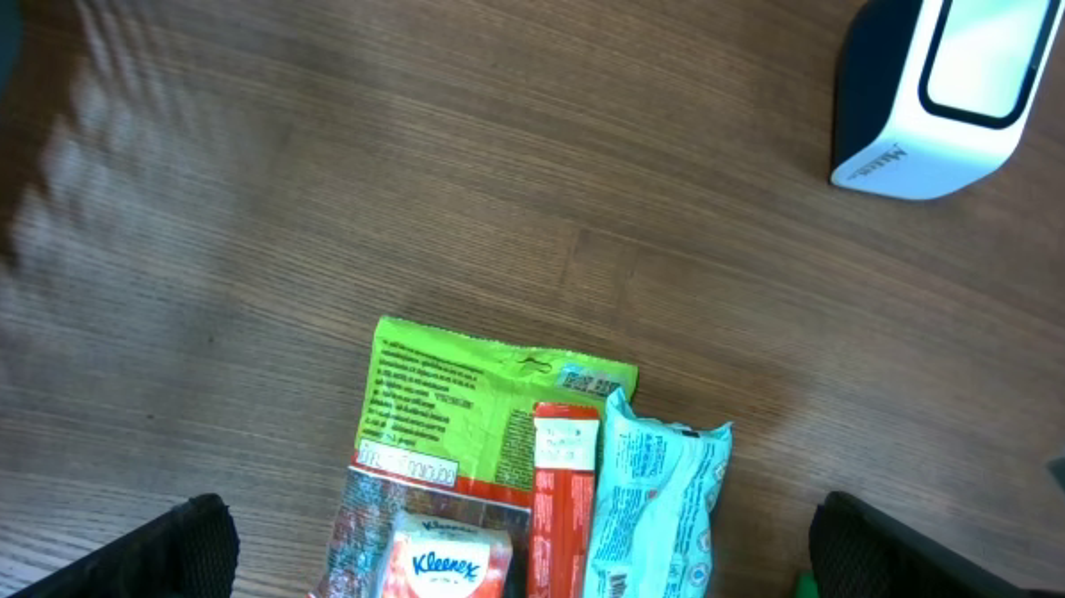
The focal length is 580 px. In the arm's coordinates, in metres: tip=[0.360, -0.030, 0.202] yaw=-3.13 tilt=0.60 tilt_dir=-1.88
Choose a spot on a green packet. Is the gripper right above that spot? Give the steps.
Green packet: pixel (456, 385)
Going straight down, the gripper lands at: (439, 433)
Gap right in the picture ≈ 0.008 m
Gap up in the picture ≈ 0.023 m
Picture right, in the arm's axes = (cos(yaw), sin(yaw)) = (cos(-3.13), sin(-3.13)) = (-1.000, -0.012)
Picture up, in the arm's axes = (-sin(yaw), cos(yaw)) = (0.012, -1.000)
Move = gap right × picture right + gap up × picture up = 0.008 × (-1.000, -0.012) + 0.023 × (0.012, -1.000) = (-0.008, -0.023) m
New position = tip + move = (0.360, -0.030) + (-0.008, -0.023) = (0.352, -0.053) m
Distance to move = √((-0.008)² + (-0.023)²) = 0.024 m
Lined up (within 0.02 m)? 0.024 ≥ 0.02, so no
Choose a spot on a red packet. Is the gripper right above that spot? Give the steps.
Red packet: pixel (567, 424)
Going straight down, the gripper lands at: (439, 433)
Gap right in the picture ≈ 0.063 m
Gap up in the picture ≈ 0.004 m
Picture right, in the arm's axes = (cos(yaw), sin(yaw)) = (cos(-3.13), sin(-3.13)) = (-1.000, -0.012)
Picture up, in the arm's axes = (-sin(yaw), cos(yaw)) = (0.012, -1.000)
Move = gap right × picture right + gap up × picture up = 0.063 × (-1.000, -0.012) + 0.004 × (0.012, -1.000) = (-0.063, -0.005) m
New position = tip + move = (0.360, -0.030) + (-0.063, -0.005) = (0.297, -0.035) m
Distance to move = √((-0.063)² + (-0.005)²) = 0.063 m
Lined up (within 0.02 m)? 0.063 ≥ 0.02, so no
